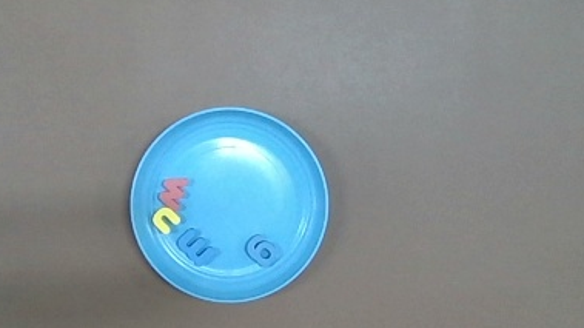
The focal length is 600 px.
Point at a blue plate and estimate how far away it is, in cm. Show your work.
Location: (230, 190)
Endpoints: (131, 204), (327, 204)
Apparent size = 327 - 131 = 196 px
Physical size ≈ 19.6 cm
Distance = focal length × physical size / apparent size = 600 × 19.6 / 196 = 60.0 cm
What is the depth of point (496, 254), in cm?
62.5
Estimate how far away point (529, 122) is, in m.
0.609
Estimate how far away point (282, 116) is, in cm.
60.8
